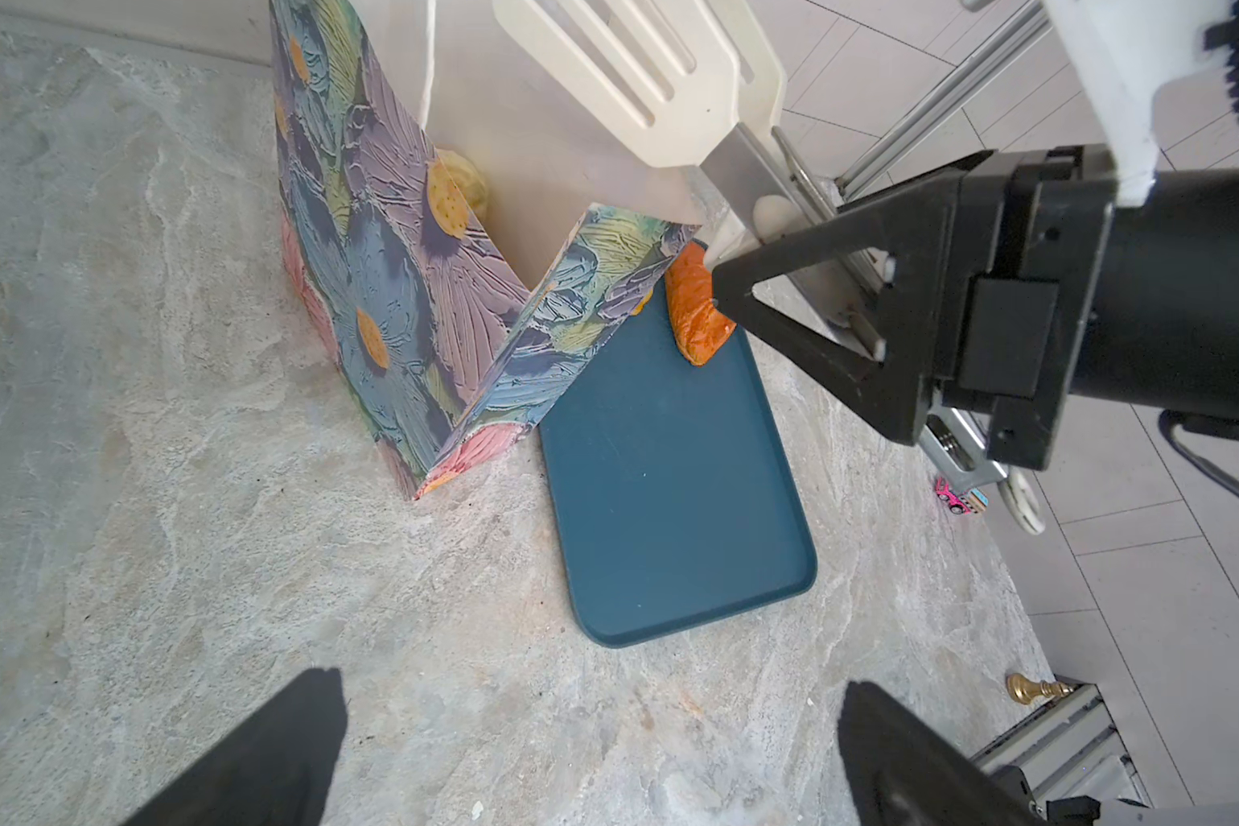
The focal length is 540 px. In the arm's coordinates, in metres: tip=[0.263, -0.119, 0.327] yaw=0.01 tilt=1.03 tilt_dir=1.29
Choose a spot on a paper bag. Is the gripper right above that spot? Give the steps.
Paper bag: at (384, 273)
Where the gripper would land: (372, 704)
Gap right in the picture ≈ -0.045 m (measured parallel to the ground, though from here the point appears right of the landing spot)
Gap up in the picture ≈ 0.176 m
Picture right, in the arm's axes = (cos(yaw), sin(yaw)) = (cos(0.01), sin(0.01)) = (1.000, 0.010)
Picture up, in the arm's axes = (-sin(yaw), cos(yaw)) = (-0.010, 1.000)
Move = gap right · picture right + gap up · picture up = -0.045 · (1.000, 0.010) + 0.176 · (-0.010, 1.000) = (-0.047, 0.176) m
Target = tip + move = (0.263, -0.119) + (-0.047, 0.176) = (0.216, 0.057) m
Distance to move = √((-0.047)² + 0.176²) = 0.182 m
Lined up (within 0.02 m)? 0.182 ≥ 0.02, so no
